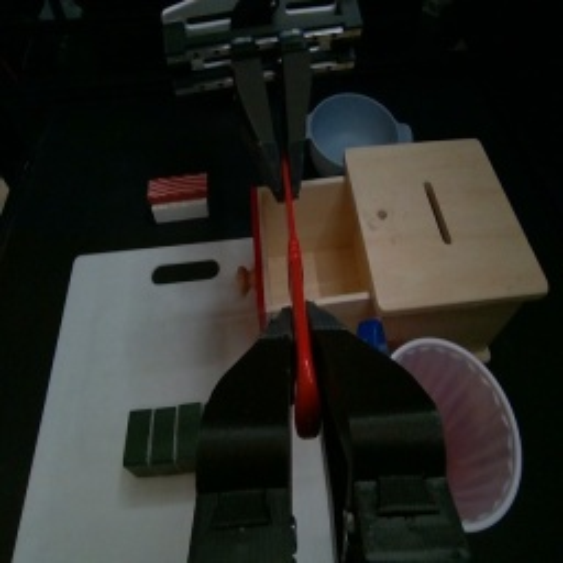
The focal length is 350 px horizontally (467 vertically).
Range to the surface at column 243, row 363? Use a full sentence.
The distance from the camera to the surface at column 243, row 363 is 9.0 centimetres.
Find the distance between the surface at column 412, row 258 and the surface at column 243, row 363. Use a full sentence.
The straight-line distance between the surface at column 412, row 258 and the surface at column 243, row 363 is 25.4 centimetres.
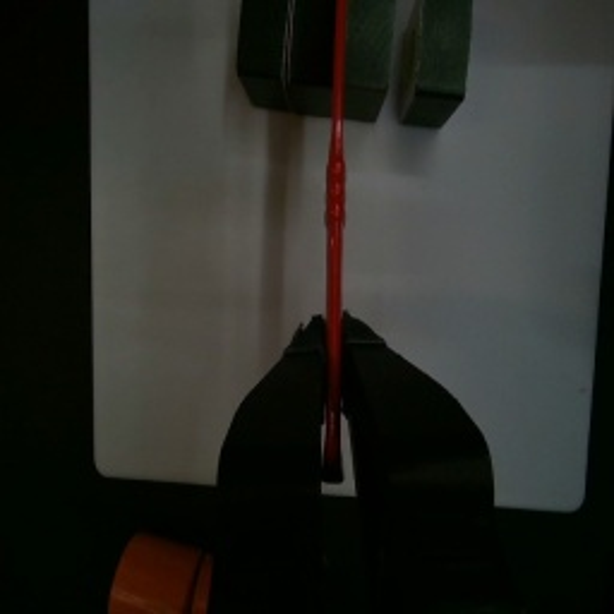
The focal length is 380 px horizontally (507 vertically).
Range to the surface at column 569, row 161? Use a full sentence.
The distance from the camera to the surface at column 569, row 161 is 19.3 centimetres.
Find the distance between the surface at column 49, row 269 and the surface at column 171, row 97. Use a full sentence.
The straight-line distance between the surface at column 49, row 269 and the surface at column 171, row 97 is 10.1 centimetres.
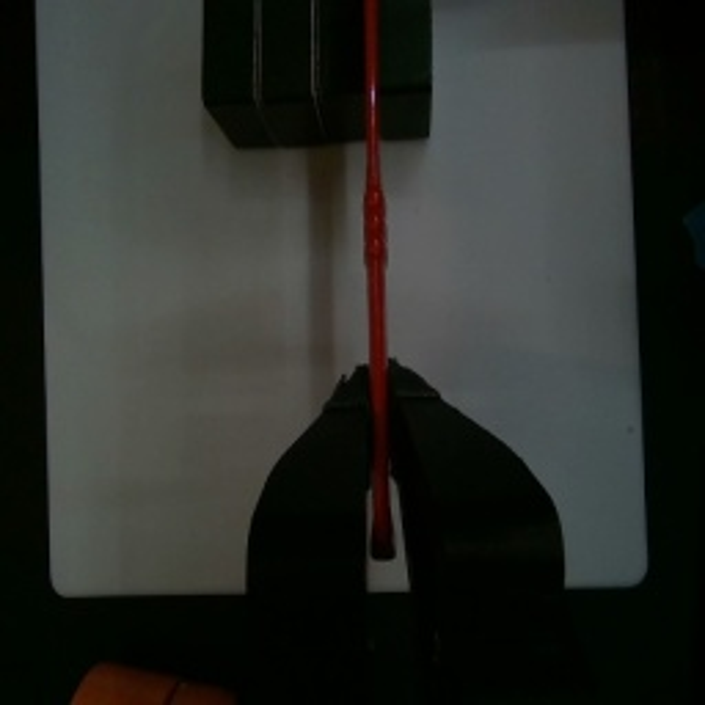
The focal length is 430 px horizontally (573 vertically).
Range to the surface at column 188, row 395? Use a full sentence.
The distance from the camera to the surface at column 188, row 395 is 20.3 centimetres.
Find the distance between the surface at column 389, row 571 and the surface at column 188, row 395. Use a full sentence.
The straight-line distance between the surface at column 389, row 571 and the surface at column 188, row 395 is 11.2 centimetres.
